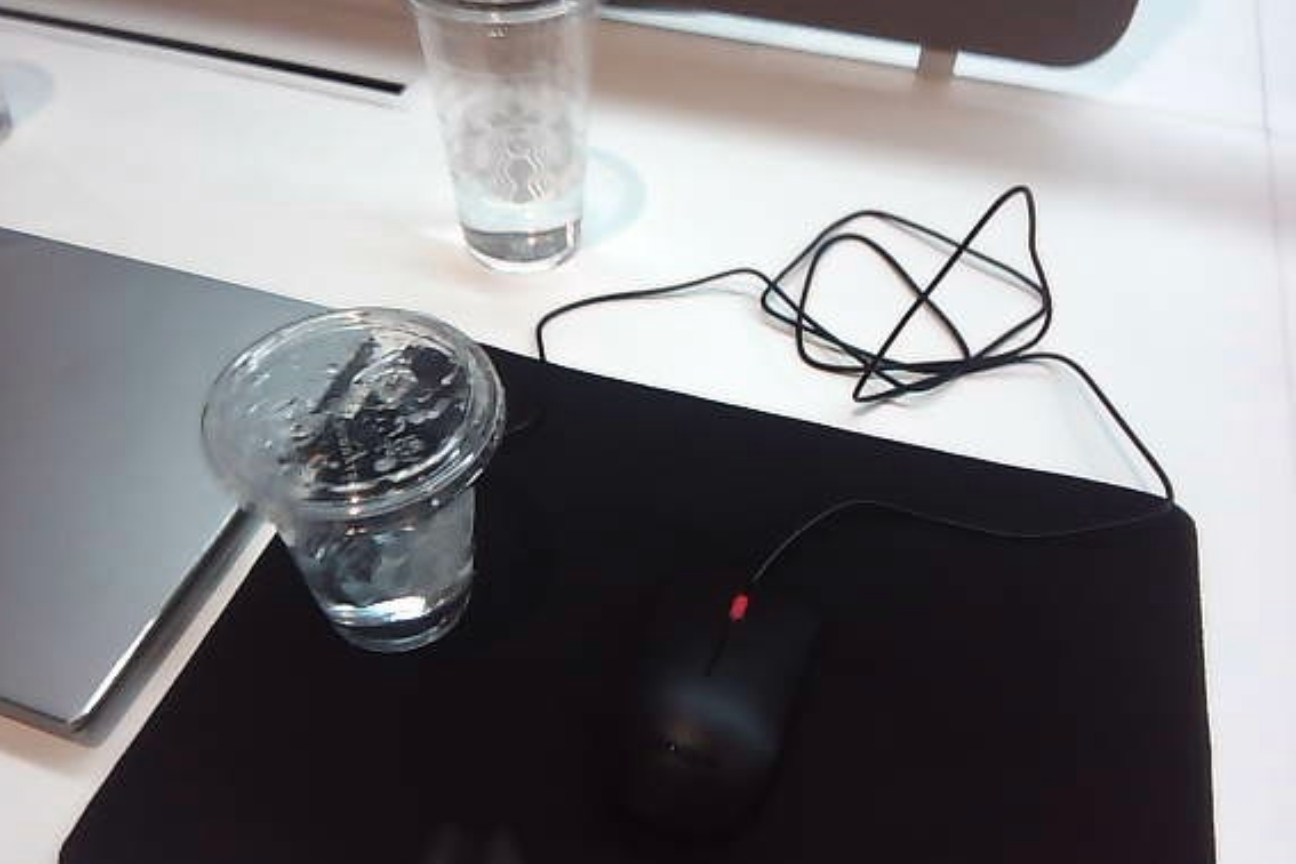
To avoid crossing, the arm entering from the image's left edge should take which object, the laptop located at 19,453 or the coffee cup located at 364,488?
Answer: the laptop
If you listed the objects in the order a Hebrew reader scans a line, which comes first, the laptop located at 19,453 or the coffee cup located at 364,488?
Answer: the coffee cup
